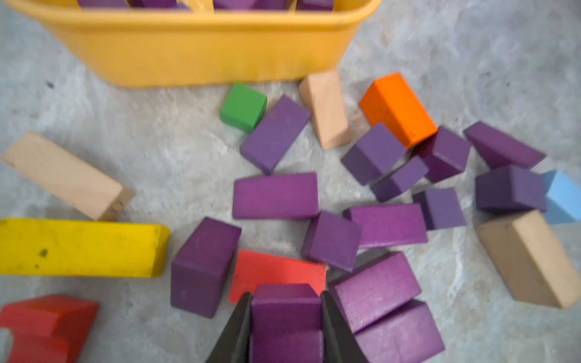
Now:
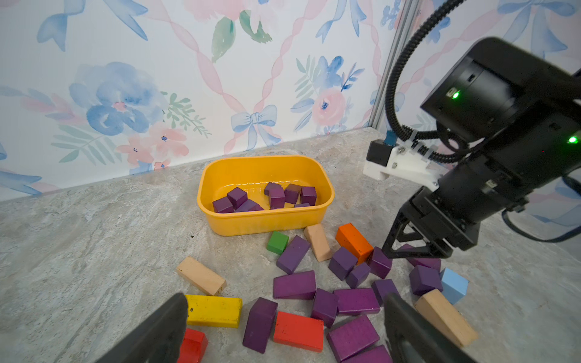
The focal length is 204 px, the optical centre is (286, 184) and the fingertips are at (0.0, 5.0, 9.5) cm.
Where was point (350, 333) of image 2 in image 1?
[373, 286]
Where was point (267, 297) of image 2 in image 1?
[221, 218]
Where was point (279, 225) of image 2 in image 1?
[247, 69]
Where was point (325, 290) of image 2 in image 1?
[333, 211]
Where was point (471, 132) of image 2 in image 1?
out of view
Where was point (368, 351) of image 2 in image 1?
[400, 313]
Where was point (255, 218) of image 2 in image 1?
[180, 39]
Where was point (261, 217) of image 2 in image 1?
[198, 39]
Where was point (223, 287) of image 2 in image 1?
[125, 200]
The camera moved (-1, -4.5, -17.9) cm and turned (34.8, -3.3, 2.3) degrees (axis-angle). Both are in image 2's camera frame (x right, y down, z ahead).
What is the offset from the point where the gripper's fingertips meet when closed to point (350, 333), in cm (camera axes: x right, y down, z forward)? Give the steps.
Same point in image 1: (373, 286)
Lens distortion: small
Corrected for the turn = (373, 286) rotated by (-34.8, 3.3, -2.3) degrees = (484, 562)
Shift in y = 562 − 333 = 229 px
Pixels from centre = 562 − 184 = 378 px
Depth = (focal length × move down − pixels from centre × move ahead) ÷ shift = (204 × (-4.5) − 378 × (-17.9)) ÷ 229 = (-918 − (-6766.2)) ÷ 229 = 5848.2 ÷ 229 = 25.5 cm
Right of the camera ≈ 8.1 cm
Down from the camera ≈ 17.6 cm
From the fingertips = (right, down, depth) − fingertips = (8.1, 17.6, 25.5) − (0.0, 5.0, 9.5) = (8.1, 12.6, 16.0) cm
Would closing now pinch that exact spot? no
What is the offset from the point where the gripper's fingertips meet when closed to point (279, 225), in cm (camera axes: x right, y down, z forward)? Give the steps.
Same point in image 1: (247, 69)
Lens distortion: small, but non-square pixels can throw off triangulation
Estimated depth ≈ 36.2 cm
Right of the camera ≈ -1.3 cm
Down from the camera ≈ 6.9 cm
From the fingertips = (right, down, depth) − fingertips = (-1.3, 6.9, 36.2) − (0.0, 5.0, 9.5) = (-1.3, 1.9, 26.7) cm
Would closing now pinch that exact spot? no
